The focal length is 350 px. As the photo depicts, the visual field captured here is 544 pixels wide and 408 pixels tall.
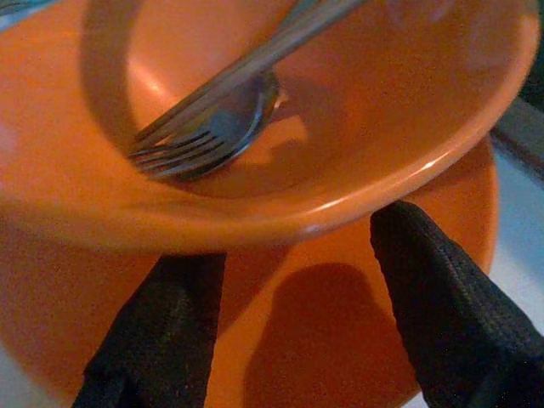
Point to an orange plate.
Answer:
[340,341]

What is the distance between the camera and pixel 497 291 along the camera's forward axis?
0.206 ft

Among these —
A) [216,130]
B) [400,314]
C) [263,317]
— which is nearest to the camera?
[400,314]

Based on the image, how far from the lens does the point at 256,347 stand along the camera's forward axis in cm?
9.7

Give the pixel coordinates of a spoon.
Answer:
[246,110]

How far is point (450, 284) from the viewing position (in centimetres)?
6.4

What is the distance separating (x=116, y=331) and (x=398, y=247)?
0.204ft

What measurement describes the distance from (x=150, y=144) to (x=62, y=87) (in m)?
0.042

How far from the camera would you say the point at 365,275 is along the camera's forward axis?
0.105 metres

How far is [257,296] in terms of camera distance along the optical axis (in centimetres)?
10.9

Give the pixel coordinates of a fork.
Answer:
(182,153)

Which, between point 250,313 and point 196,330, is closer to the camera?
point 196,330

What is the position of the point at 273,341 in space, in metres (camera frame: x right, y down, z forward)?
(-0.001, 0.038, 0.098)

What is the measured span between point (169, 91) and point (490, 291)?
14.8 cm

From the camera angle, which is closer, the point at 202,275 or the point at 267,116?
the point at 202,275

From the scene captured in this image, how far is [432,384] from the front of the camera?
6.9cm

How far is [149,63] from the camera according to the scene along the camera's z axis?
159 millimetres

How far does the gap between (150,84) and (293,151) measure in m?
0.077

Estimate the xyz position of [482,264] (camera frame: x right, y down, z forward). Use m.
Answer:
(0.059, 0.016, 0.098)

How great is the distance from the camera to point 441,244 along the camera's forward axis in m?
0.070
